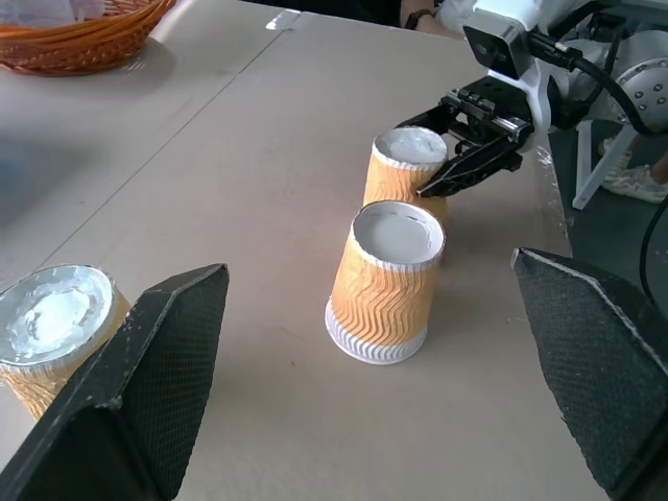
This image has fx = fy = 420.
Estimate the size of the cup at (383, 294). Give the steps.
Real size ≈ 9.9 cm
Edges: (364, 360), (411, 204)
Apparent size = √((411 − 364)² + (360 − 204)²) = 163 px
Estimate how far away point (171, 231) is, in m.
0.324
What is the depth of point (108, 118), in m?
0.425
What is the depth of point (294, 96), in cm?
48.1
